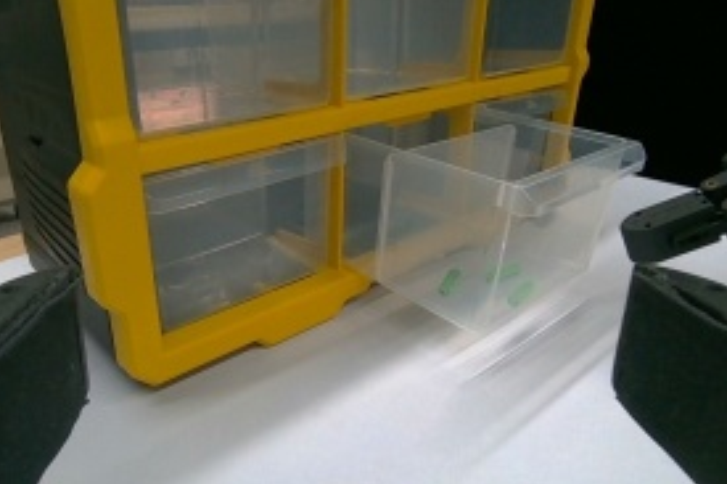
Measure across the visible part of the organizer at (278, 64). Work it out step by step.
Physical span ≈ 31.5 cm
Opposite edges: (11, 160), (622, 160)
Span in the image = 622 - 11 = 611 px
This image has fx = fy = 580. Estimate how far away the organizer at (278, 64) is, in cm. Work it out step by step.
Distance from the camera = focal length * physical span / span in the image = 580 * 31.5 / 611 = 29.9 cm
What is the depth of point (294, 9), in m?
0.27
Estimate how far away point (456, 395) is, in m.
0.27
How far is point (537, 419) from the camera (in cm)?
25.8
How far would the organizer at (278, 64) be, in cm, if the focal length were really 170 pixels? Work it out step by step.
Distance from the camera = focal length * physical span / span in the image = 170 * 31.5 / 611 = 8.8 cm
